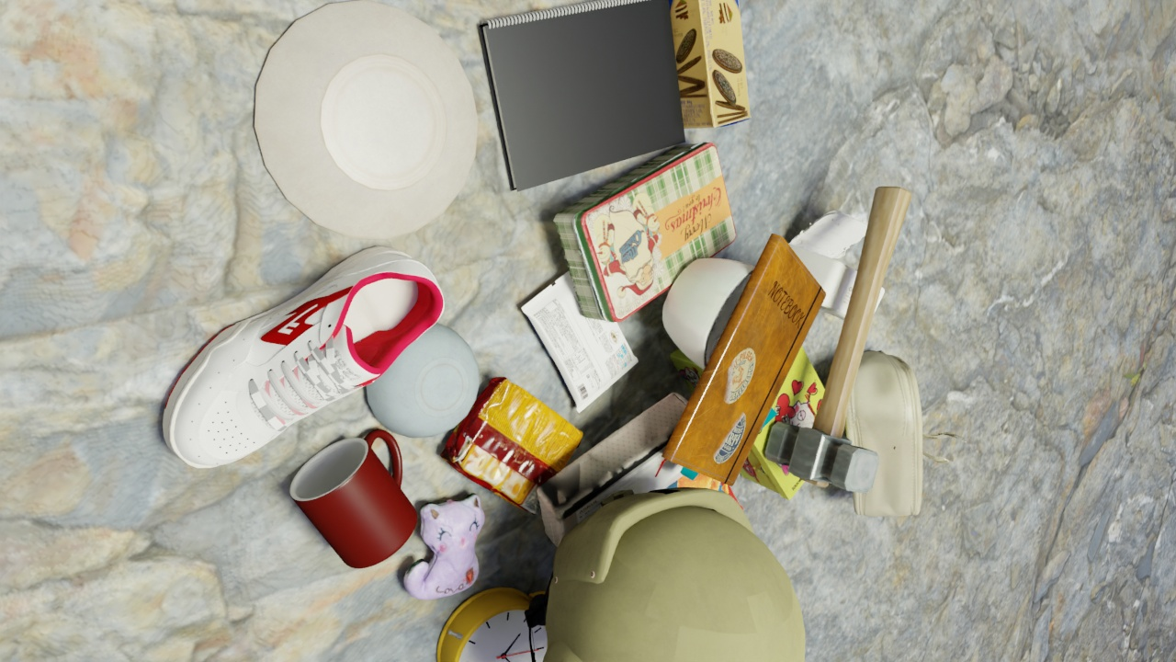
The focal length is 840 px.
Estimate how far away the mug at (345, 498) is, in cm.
72.0
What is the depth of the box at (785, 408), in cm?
96.9
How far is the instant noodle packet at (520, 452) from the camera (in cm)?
81.4
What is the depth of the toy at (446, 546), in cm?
79.0
